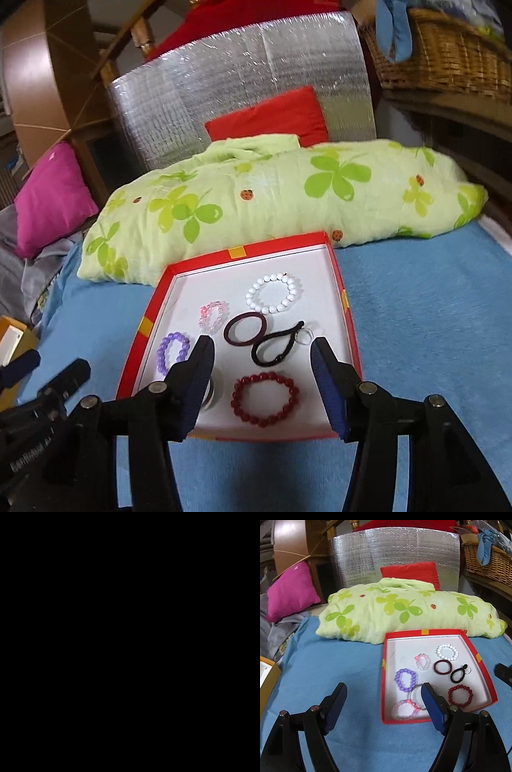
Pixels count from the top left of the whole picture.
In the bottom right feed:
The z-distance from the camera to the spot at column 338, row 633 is 372 millimeters.
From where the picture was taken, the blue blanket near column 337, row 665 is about 331 millimeters away.
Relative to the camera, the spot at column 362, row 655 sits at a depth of 354 millimeters.
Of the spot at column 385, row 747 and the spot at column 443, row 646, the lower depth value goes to the spot at column 385, row 747.
